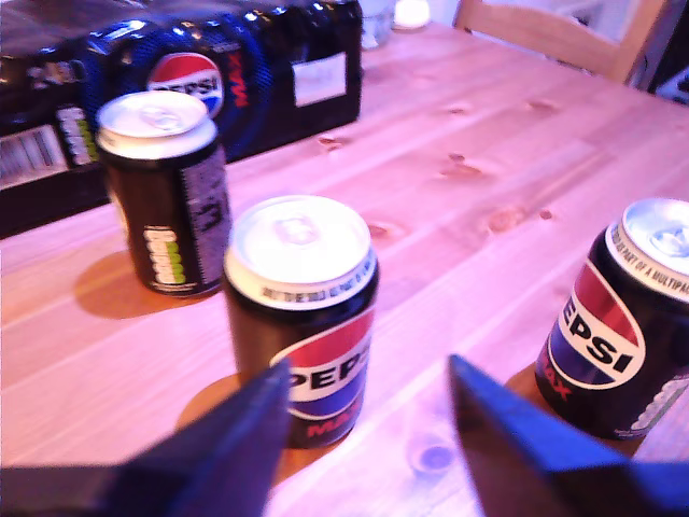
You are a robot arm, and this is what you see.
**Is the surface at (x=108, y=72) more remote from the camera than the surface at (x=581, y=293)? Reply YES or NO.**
YES

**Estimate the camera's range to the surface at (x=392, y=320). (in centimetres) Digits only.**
31.4

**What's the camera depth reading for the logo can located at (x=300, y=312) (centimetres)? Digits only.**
17.7

